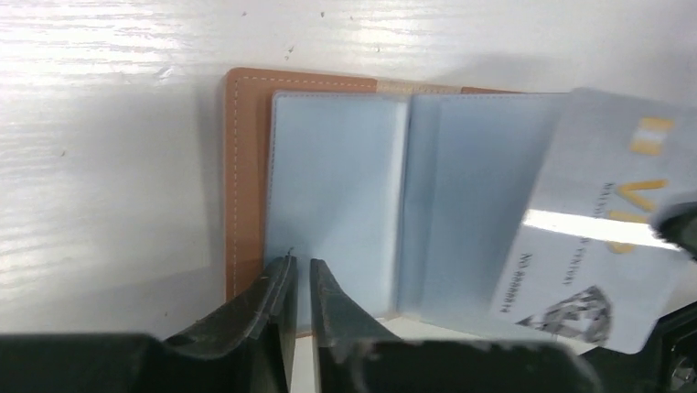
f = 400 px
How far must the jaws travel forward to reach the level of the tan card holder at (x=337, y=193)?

2.1 cm

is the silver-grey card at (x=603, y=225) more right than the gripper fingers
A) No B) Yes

B)

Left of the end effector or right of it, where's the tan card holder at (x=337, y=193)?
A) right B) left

A)

